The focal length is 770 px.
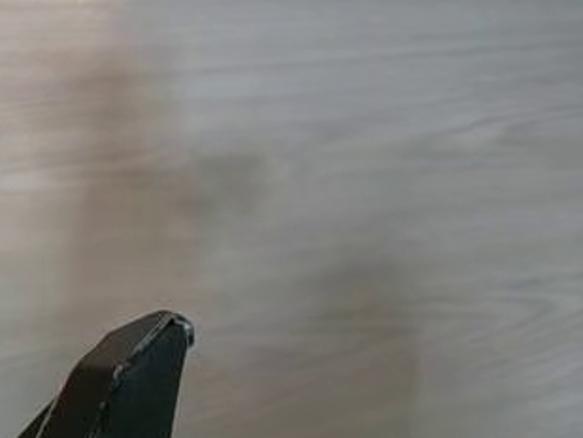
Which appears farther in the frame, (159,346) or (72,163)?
(72,163)

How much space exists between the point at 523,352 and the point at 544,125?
0.19m

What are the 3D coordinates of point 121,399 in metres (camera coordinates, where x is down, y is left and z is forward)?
(0.019, 0.018, 0.085)

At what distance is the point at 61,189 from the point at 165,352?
17.60 inches

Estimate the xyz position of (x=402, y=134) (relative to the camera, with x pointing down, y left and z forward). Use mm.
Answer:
(-64, -84, 578)

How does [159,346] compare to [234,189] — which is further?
[234,189]

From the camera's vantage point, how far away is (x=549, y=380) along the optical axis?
54.3 centimetres

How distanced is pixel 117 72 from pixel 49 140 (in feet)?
0.22

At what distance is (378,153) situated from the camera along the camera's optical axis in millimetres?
569

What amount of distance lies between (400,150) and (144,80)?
0.632ft

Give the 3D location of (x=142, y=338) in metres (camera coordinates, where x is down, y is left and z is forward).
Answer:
(0.015, 0.018, 0.097)

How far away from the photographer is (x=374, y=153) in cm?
56.8

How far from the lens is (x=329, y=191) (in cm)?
55.3

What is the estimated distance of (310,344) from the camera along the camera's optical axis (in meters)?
0.52

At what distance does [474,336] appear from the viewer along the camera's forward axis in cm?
54.1

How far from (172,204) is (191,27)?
0.14 m

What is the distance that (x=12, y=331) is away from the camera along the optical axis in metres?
0.49

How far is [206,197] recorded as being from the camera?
53.8 cm

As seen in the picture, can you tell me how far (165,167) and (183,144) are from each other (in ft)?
0.07

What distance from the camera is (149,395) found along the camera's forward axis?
95 millimetres
